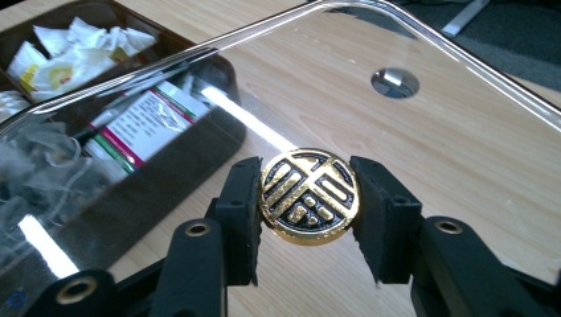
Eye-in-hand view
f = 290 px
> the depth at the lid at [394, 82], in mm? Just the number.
306
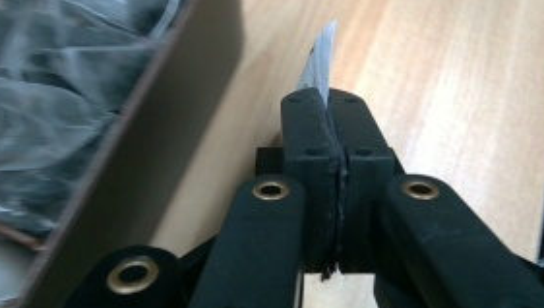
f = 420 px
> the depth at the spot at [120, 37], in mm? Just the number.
117
